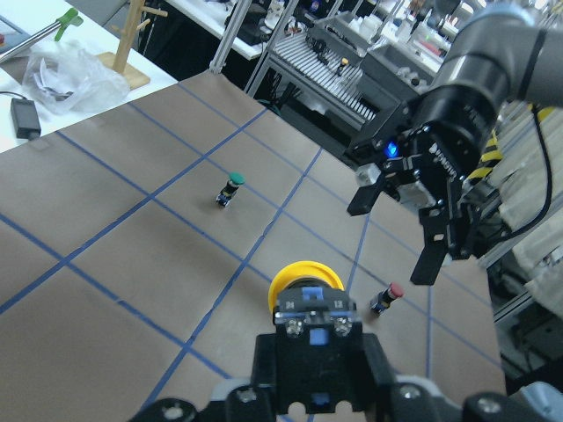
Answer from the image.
Is the separation between point (x=32, y=405) and the camera under 200 mm?
=> No.
From this vantage point, how far off is point (x=292, y=195), in millimeters? Roughly is fine.
=> 1075
For my depth test, please say which of point (x=400, y=327) and point (x=196, y=272) is the farther object.
=> point (x=400, y=327)
Which one's further back, point (x=300, y=226) or point (x=149, y=82)?
=> point (x=149, y=82)
Please determine how far apart point (x=300, y=226) and point (x=400, y=327) are. (in millimeters) Roughly is fine.
=> 329
Depth of point (x=449, y=171) from the viewer, in millimeters? Roughly is fine.
=> 359
Give me the direct distance from point (x=449, y=171) to point (x=292, y=195). (in millimeters) Roughly is fine.
=> 727
